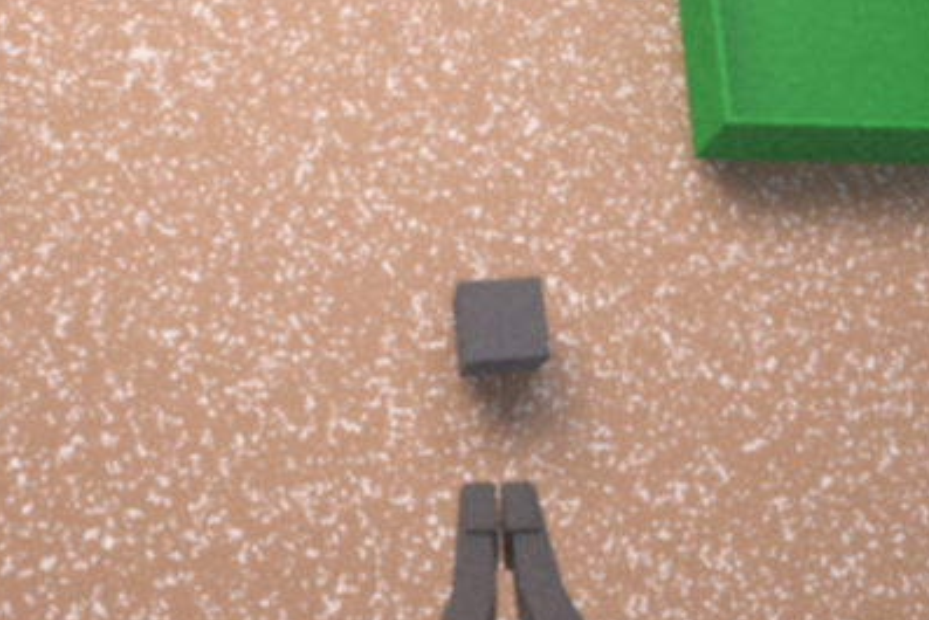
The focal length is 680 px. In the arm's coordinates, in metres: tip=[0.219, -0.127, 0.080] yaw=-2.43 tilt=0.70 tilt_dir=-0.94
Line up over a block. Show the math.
Block: at (499, 326)
Where the gripper would land if lowered straight down: (459, 494)
Offset right in the image ≈ 0.012 m
Offset up in the image ≈ 0.057 m
Image right, in the arm's axes = (cos(yaw), sin(yaw)) = (cos(-2.43), sin(-2.43)) = (-0.757, -0.653)
Image up, in the arm's axes = (-sin(yaw), cos(yaw)) = (0.653, -0.757)
Move = offset right × image right + offset up × image up = 0.012 × (-0.757, -0.653) + 0.057 × (0.653, -0.757) = (0.028, -0.051) m
Target = tip + move = (0.219, -0.127) + (0.028, -0.051) = (0.247, -0.178) m
Distance to move = √(0.028² + (-0.051)²) = 0.058 m
Lined up already (within 0.02 m)? 0.058 ≥ 0.02, so no
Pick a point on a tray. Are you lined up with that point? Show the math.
Tray: at (855, 31)
Where the gripper would land if lowered straight down: (459, 494)
Offset right in the image ≈ 0.183 m
Offset up in the image ≈ 0.201 m
Image right, in the arm's axes = (cos(yaw), sin(yaw)) = (cos(-2.43), sin(-2.43)) = (-0.757, -0.653)
Image up, in the arm's axes = (-sin(yaw), cos(yaw)) = (0.653, -0.757)
Move = offset right × image right + offset up × image up = 0.183 × (-0.757, -0.653) + 0.201 × (0.653, -0.757) = (-0.007, -0.272) m
Target = tip + move = (0.219, -0.127) + (-0.007, -0.272) = (0.212, -0.399) m
Distance to move = √((-0.007)² + (-0.272)²) = 0.272 m
Lined up (within 0.02 m)? 0.272 ≥ 0.02, so no
